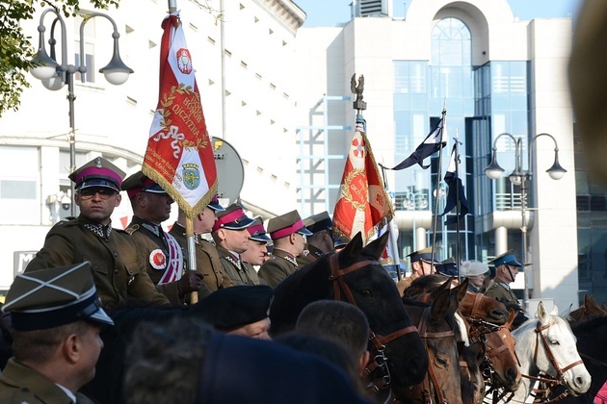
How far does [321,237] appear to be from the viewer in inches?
519

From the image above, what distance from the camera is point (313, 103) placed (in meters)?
79.9

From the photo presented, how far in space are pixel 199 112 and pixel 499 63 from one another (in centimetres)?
6901

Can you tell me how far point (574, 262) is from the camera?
73.4 m

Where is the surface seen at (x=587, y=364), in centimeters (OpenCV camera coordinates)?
(330, 189, 1400)

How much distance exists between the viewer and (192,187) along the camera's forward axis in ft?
29.4

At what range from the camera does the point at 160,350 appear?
1.91 m

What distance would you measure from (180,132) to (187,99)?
321 millimetres

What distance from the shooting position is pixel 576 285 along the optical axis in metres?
73.4

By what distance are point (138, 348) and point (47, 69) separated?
16.2 m

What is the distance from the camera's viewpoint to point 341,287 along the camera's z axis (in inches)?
284

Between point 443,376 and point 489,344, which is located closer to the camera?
point 443,376

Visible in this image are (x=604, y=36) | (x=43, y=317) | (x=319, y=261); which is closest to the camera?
(x=604, y=36)

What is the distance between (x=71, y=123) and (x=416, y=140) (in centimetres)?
5744

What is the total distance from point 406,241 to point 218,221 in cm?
6348

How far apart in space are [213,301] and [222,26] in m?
42.9

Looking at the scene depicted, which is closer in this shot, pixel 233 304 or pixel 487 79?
pixel 233 304

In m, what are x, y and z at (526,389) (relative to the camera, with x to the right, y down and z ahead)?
(2.22, 1.86, 11.98)

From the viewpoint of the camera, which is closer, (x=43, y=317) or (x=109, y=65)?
(x=43, y=317)

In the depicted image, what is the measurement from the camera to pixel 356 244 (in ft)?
24.1

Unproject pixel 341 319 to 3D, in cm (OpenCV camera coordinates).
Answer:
(13, 40, 409)

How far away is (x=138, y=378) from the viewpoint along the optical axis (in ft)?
6.25

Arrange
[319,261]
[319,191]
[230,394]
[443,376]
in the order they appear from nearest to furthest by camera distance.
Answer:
[230,394], [319,261], [443,376], [319,191]
